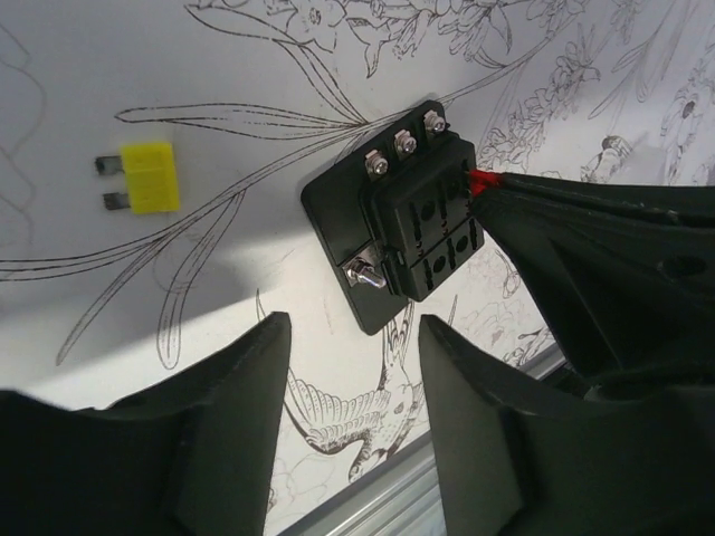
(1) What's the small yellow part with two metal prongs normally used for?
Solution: It protects an electrical circuit by breaking the connection when the current gets too high.
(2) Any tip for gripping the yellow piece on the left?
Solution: Grip the plastic body, not the prongs.
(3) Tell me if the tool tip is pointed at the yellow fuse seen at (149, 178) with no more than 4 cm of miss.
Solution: nope
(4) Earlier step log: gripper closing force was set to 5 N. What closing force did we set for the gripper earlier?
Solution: 5 N
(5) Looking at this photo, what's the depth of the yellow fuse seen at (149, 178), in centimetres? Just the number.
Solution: 11.8
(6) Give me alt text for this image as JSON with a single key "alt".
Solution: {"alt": "Wrist camera view of a black fuse block and a yellow blade fuse on a white surface with floral and bird line drawings, with dark gripper fingers in front"}
